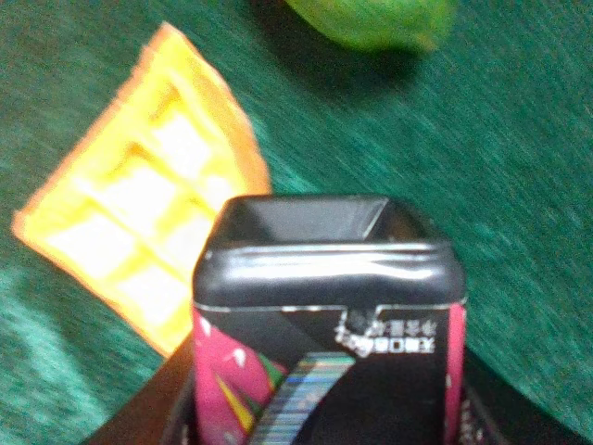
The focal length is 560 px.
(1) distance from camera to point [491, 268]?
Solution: About 215 millimetres.
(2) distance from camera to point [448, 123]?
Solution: About 206 millimetres.
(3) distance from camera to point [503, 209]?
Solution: About 212 millimetres.
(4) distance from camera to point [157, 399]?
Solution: About 97 millimetres.
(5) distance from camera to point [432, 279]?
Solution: About 84 millimetres.
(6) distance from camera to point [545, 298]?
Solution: About 219 millimetres.
